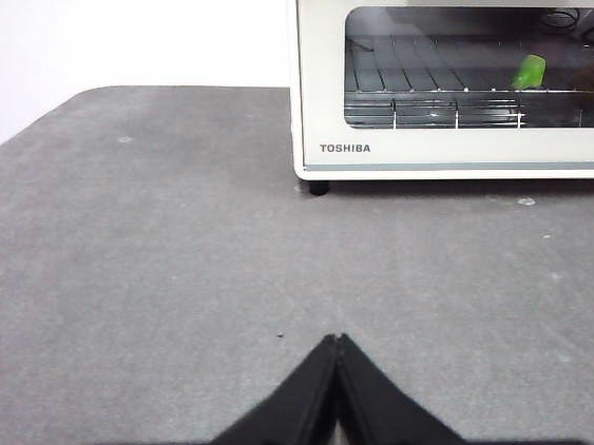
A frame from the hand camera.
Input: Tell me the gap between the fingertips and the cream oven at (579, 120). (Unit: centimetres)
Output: That's about 34.8 cm.
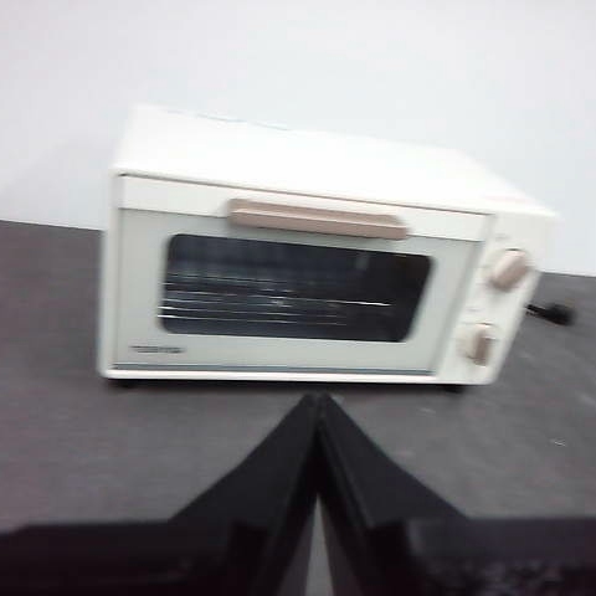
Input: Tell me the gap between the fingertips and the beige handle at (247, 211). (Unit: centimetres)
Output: That's about 27.2 cm.
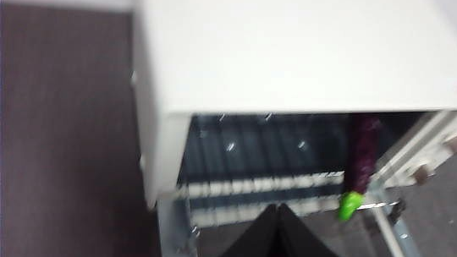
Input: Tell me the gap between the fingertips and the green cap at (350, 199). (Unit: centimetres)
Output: That's about 27.7 cm.
